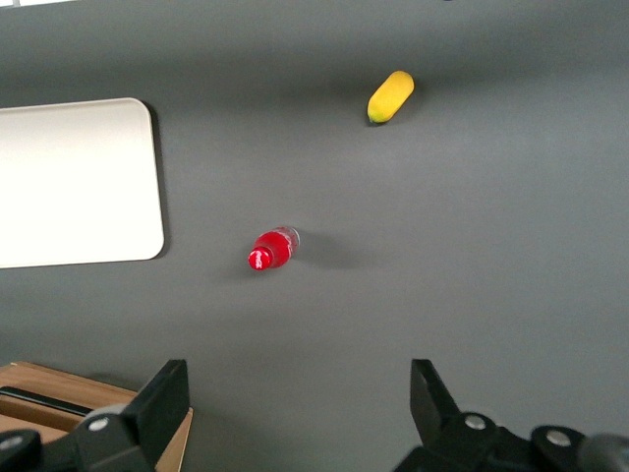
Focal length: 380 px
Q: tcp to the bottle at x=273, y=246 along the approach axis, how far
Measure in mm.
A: The approach-axis offset between the TCP and the bottle at x=273, y=246 is 332 mm.
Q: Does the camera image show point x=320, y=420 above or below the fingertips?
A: In the camera image, point x=320, y=420 is below the fingertips.
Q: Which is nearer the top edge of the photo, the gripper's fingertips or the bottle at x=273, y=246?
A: The bottle at x=273, y=246 is nearer the top of the photo than the gripper's fingertips.
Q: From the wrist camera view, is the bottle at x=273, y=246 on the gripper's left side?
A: yep
